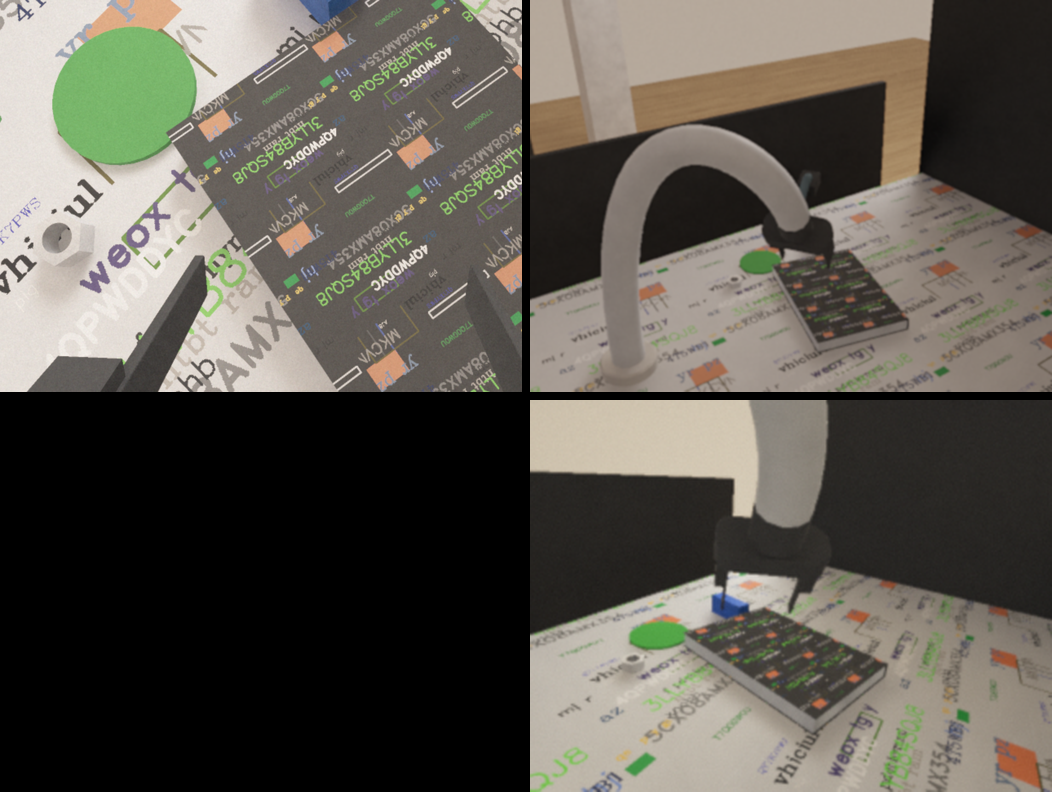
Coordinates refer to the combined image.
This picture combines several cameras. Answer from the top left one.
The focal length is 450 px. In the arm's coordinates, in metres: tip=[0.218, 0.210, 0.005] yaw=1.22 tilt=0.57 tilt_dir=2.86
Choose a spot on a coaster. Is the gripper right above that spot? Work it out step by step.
Coaster: at (123, 94)
Spot straight below the gripper: (343, 284)
Gap right in the picture ≈ -0.132 m
Gap up in the picture ≈ 0.106 m
Picture right, in the arm's axes = (cos(yaw), sin(yaw)) = (cos(1.22), sin(1.22)) = (0.344, 0.939)
Picture up, in the arm's axes = (-sin(yaw), cos(yaw)) = (-0.939, 0.344)
Move = gap right · picture right + gap up · picture up = -0.132 · (0.344, 0.939) + 0.106 · (-0.939, 0.344) = (-0.145, -0.087) m
New position = tip + move = (0.218, 0.210) + (-0.145, -0.087) = (0.073, 0.123) m
Distance to move = √((-0.145)² + (-0.087)²) = 0.169 m
Lined up (within 0.02 m)? 0.169 ≥ 0.02, so no
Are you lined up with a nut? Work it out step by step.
Nut: at (52, 234)
Spot straight below the gripper: (343, 284)
Gap right in the picture ≈ -0.161 m
Gap up in the picture ≈ 0.023 m
Picture right, in the arm's axes = (cos(yaw), sin(yaw)) = (cos(1.22), sin(1.22)) = (0.344, 0.939)
Picture up, in the arm's axes = (-sin(yaw), cos(yaw)) = (-0.939, 0.344)
Move = gap right · picture right + gap up · picture up = -0.161 · (0.344, 0.939) + 0.023 · (-0.939, 0.344) = (-0.077, -0.143) m
New position = tip + move = (0.218, 0.210) + (-0.077, -0.143) = (0.141, 0.067) m
Distance to move = √((-0.077)² + (-0.143)²) = 0.162 m
Lined up (within 0.02 m)? 0.162 ≥ 0.02, so no
